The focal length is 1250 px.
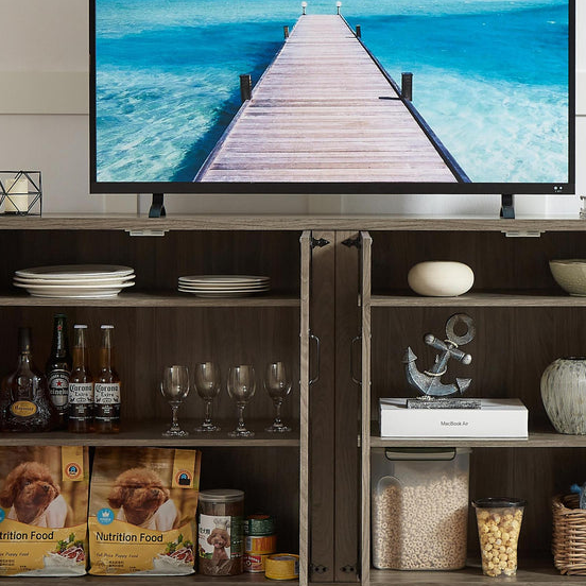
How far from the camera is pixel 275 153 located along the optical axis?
3401 mm

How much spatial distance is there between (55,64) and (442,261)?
49.6 inches

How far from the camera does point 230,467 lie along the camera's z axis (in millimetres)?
3638

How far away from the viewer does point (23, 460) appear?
3.35 metres

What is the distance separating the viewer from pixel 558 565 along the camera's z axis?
10.9 ft

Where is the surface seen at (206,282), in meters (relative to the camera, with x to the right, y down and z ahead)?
(-0.23, -0.03, 3.27)

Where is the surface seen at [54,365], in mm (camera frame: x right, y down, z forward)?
(-647, 198, 3406)

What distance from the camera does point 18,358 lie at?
355 centimetres

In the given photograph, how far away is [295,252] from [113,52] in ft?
2.49

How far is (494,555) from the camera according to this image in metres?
3.30

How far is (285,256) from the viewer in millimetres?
3625

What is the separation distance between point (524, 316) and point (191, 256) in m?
0.98

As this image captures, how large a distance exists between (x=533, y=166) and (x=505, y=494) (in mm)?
960

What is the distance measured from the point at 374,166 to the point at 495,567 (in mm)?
1131

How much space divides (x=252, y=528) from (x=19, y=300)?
2.86ft

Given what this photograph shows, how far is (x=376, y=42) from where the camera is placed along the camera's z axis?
3437 millimetres

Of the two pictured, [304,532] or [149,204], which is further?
[149,204]

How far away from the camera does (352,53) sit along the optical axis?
3430 millimetres

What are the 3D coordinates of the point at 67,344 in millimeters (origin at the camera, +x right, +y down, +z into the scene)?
(-644, 148, 3580)
